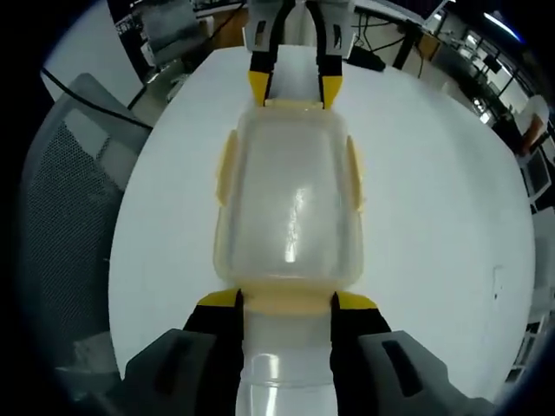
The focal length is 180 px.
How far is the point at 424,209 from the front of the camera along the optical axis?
16.4 cm

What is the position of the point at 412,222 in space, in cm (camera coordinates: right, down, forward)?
(13.4, 1.2, 15.9)

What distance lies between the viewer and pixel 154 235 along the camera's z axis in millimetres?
153

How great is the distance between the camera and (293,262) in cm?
13.0

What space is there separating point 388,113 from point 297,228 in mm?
219

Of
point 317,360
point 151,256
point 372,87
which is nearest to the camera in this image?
point 317,360

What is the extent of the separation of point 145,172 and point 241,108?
0.146 meters

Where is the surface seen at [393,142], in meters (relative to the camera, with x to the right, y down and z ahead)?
(0.136, -0.086, 0.191)

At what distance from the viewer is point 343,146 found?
6.72 inches

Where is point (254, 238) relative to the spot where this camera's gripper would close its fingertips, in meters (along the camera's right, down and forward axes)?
(-0.034, -0.034, 0.009)

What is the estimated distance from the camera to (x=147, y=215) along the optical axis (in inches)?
6.28

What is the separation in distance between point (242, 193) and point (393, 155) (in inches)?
6.90

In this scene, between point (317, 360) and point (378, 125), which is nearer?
point (317, 360)

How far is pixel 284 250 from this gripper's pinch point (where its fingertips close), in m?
0.029

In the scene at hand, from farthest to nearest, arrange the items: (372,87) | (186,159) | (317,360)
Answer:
1. (372,87)
2. (186,159)
3. (317,360)

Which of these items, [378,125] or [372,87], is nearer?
[378,125]

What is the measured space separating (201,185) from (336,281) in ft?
0.492

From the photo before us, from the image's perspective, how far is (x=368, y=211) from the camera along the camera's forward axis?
16.2 centimetres

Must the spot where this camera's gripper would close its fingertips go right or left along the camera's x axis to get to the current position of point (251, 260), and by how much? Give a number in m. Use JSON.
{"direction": "left", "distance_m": 0.036}

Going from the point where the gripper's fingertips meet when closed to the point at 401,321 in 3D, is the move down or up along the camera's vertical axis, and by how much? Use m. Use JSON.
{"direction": "down", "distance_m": 0.052}

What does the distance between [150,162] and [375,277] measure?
28.1 cm

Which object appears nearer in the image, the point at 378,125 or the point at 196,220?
the point at 196,220

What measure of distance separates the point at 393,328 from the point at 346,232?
0.112 m

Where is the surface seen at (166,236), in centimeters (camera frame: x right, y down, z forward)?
(-11.7, 2.5, 15.3)

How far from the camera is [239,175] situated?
155mm

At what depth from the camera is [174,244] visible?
0.151 metres

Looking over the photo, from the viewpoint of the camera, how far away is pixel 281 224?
140 millimetres
